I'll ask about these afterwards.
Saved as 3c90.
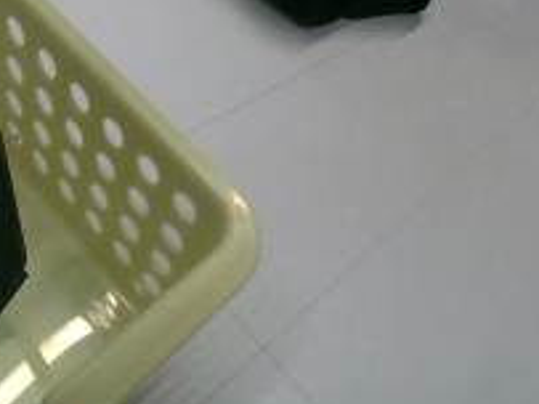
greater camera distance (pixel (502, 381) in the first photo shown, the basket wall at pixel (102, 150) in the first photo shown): pixel (502, 381) in the first photo shown
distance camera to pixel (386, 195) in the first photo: 28 centimeters
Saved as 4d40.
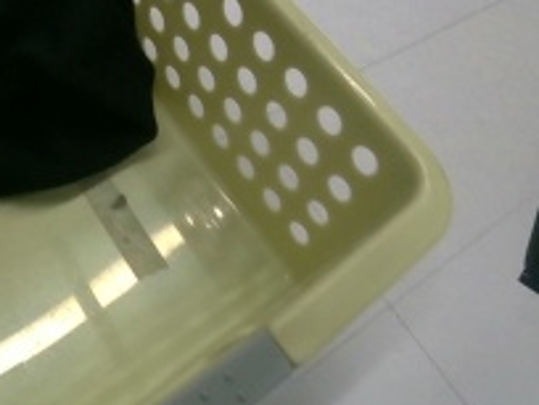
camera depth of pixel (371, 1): 30 centimeters
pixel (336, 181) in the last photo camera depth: 17 centimeters
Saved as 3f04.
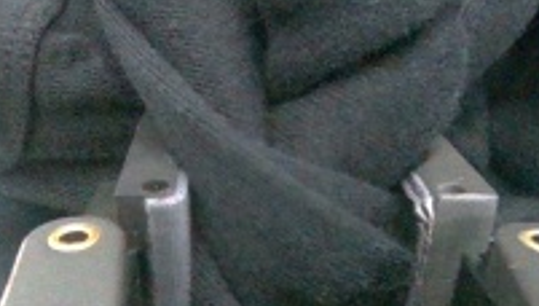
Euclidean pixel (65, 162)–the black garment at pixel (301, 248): 5 centimeters
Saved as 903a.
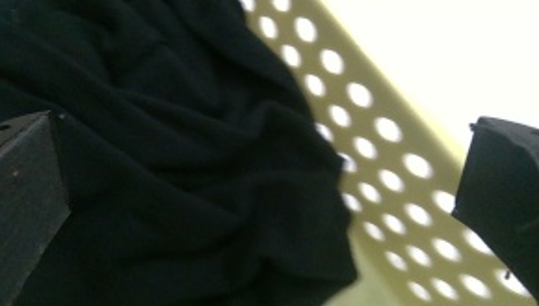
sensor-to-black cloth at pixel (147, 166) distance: 14 centimeters
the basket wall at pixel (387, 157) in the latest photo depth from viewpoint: 15 centimeters
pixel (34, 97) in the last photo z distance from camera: 14 centimeters
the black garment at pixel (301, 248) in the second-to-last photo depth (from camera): 8 centimeters
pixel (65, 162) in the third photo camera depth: 11 centimeters
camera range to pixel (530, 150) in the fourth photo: 8 centimeters
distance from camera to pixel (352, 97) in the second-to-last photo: 9 centimeters
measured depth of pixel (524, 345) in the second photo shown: 23 centimeters
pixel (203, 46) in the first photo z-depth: 29 centimeters
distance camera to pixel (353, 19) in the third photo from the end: 29 centimeters
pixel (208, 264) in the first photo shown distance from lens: 13 centimeters
